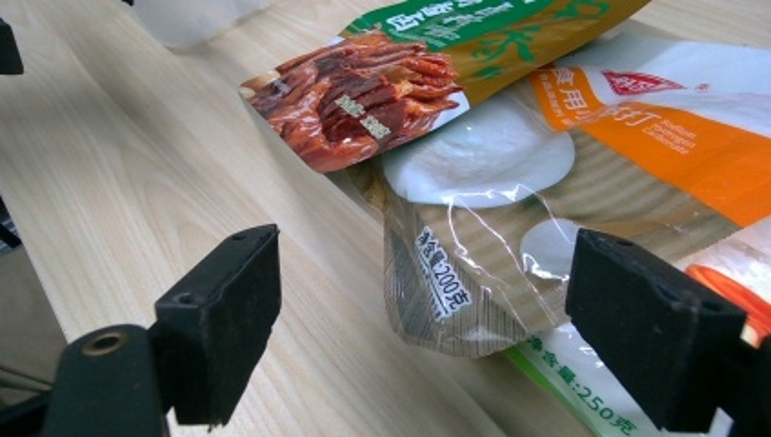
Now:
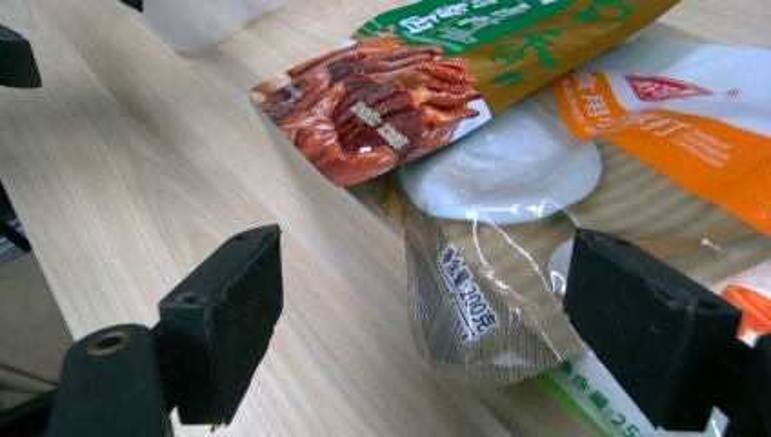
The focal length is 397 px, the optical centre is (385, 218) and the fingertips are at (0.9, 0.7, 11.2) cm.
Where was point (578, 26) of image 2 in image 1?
[557, 23]
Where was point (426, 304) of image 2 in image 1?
[402, 285]
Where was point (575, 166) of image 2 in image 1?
[550, 155]
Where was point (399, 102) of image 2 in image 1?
[382, 95]
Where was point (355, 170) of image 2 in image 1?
[337, 158]
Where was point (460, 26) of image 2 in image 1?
[445, 24]
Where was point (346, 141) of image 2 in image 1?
[330, 131]
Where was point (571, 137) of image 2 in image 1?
[549, 128]
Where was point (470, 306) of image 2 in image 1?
[443, 285]
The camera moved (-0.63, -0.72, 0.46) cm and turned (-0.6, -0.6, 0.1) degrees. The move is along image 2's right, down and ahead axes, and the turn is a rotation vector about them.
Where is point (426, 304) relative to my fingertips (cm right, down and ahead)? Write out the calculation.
In image 1: (402, 285)
Lens distortion: small
Without the rotation = (402, 285) rotated by (0.6, 0.6, -0.1) degrees = (406, 281)
Disparity in y = 281 − 304 = -23 px
Pixels from centre = 281 − 218 = 63 px
Depth = (focal length × move down − pixels from centre × move ahead) / disparity = (397 × (-0.72) − 63 × 0.46) / (-23) = (-285.84 − 28.98) / (-23) = -314.82 / (-23) = 13.7 cm
Right of the camera = (x − centre x) × depth / focal length = (426 − 385) × 13.7 / 397 = 1.4 cm
Down from the camera = (y − centre y) × depth / focal length = (304 − 218) × 13.7 / 397 = 3.0 cm
From the fingertips = (right, down, depth) − fingertips = (1.4, 3.0, 13.7) − (0.9, 0.7, 11.2) = (0.5, 2.3, 2.5) cm
Between the fingers? no
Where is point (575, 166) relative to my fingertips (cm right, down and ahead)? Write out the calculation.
In image 1: (550, 155)
Lens distortion: small
Without the rotation = (550, 155) rotated by (0.6, 0.6, -0.1) degrees = (555, 150)
Disparity in x = 555 − 575 = -20 px
Pixels from centre = 555 − 385 = 170 px
Depth = (focal length × move right − pixels from centre × move ahead) / disparity = (397 × (-0.63) − 170 × 0.46) / (-20) = (-250.11 − 78.2) / (-20) = -328.31 / (-20) = 16.4 cm
Right of the camera = (x − centre x) × depth / focal length = (575 − 385) × 16.4 / 397 = 7.8 cm
Down from the camera = (y − centre y) × depth / focal length = (166 − 218) × 16.4 / 397 = -2.1 cm
From the fingertips = (right, down, depth) − fingertips = (7.8, -2.1, 16.4) − (0.9, 0.7, 11.2) = (6.9, -2.8, 5.2) cm
Between the fingers? no
